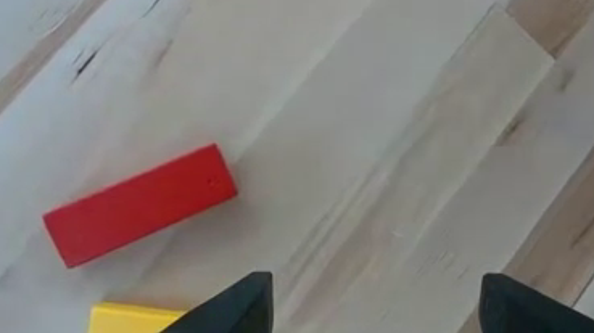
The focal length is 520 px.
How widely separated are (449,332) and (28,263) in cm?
19.4

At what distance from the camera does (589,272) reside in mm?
257

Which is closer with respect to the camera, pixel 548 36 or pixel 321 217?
pixel 321 217

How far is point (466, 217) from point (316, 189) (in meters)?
0.08

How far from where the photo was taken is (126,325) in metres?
0.22

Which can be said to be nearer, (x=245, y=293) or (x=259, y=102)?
(x=245, y=293)

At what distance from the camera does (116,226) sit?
0.720 feet

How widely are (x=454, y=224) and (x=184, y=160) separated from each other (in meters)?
0.13

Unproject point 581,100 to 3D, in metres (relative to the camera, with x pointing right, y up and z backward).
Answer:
(0.149, 0.035, -0.264)

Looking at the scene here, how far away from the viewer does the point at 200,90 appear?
24.2cm

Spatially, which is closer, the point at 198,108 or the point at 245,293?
the point at 245,293

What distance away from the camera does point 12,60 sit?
234 millimetres

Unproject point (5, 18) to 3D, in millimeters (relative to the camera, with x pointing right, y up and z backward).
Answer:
(-123, 62, -235)

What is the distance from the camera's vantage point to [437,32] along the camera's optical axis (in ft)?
0.84

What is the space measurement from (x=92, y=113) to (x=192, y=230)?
2.62 inches

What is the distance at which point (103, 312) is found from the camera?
21.6cm

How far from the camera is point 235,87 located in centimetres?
24.4

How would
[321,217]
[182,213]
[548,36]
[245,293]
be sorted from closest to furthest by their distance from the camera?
1. [245,293]
2. [182,213]
3. [321,217]
4. [548,36]

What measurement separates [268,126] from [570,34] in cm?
16.5

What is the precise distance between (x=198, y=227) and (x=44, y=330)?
0.255 ft

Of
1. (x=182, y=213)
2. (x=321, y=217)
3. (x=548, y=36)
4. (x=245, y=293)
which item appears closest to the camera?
(x=245, y=293)

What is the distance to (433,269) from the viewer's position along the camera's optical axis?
247 millimetres

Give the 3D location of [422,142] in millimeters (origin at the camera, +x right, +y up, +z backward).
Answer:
(61, 12, -252)
